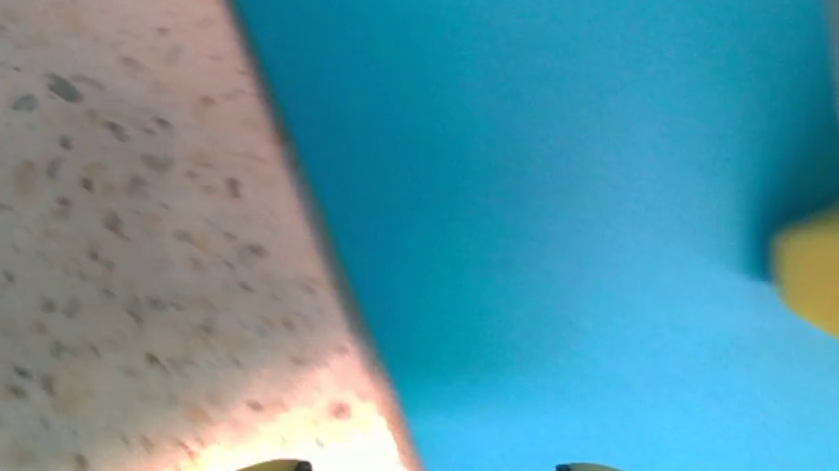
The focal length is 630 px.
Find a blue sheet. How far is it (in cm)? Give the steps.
Position in the image: (552, 89)
Endpoints: (345, 270), (837, 117)
Size in the image = sqrt((837 - 345)^2 + (270 - 117)^2) = 515 px
True size ≈ 9.6 cm
Depth = focal length * true size / size in the image = 630 * 9.6 / 515 = 11.7 cm
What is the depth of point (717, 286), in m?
0.12
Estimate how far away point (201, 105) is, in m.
0.10
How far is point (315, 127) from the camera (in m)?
0.11
